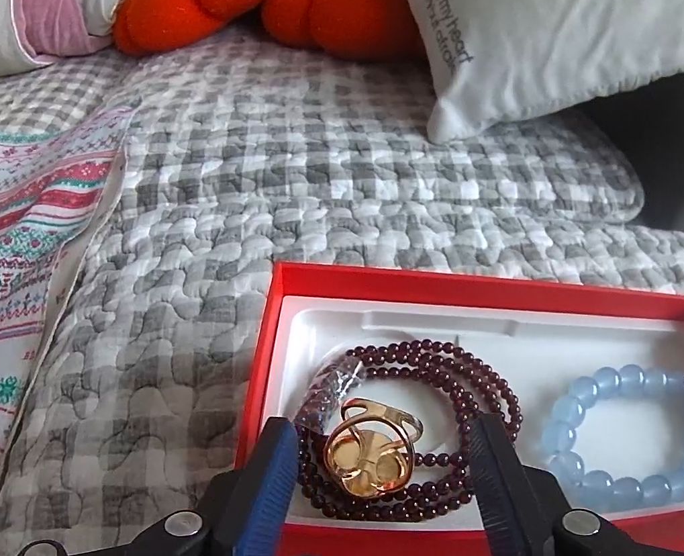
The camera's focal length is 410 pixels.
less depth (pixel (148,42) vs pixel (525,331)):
Pixel (525,331)
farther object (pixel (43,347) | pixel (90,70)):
Pixel (90,70)
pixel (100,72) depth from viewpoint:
61.1 centimetres
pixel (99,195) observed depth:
33.2 centimetres
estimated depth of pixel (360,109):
44.2 centimetres
